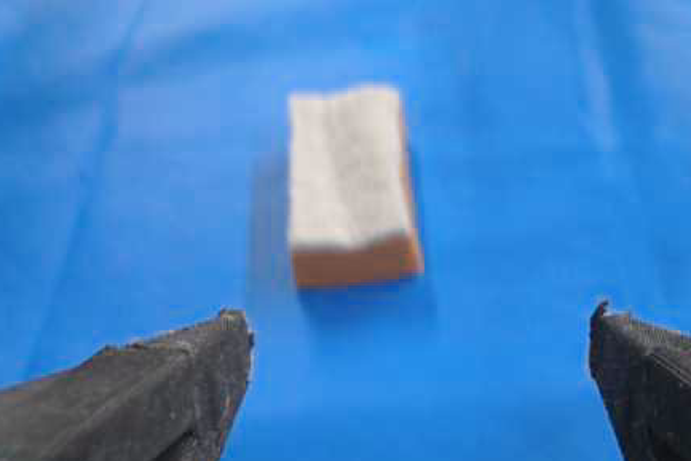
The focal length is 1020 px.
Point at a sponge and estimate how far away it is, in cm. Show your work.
Location: (351, 197)
Endpoints: (289, 194), (409, 178)
Size in the image = sqrt((409 - 289)^2 + (194 - 178)^2) = 121 px
Actual size ≈ 5.6 cm
Distance from the camera = focal length * actual size / size in the image = 1020 * 5.6 / 121 = 47.2 cm
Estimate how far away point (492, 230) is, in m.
0.475
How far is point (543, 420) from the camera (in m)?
0.402
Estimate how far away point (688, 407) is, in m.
0.122
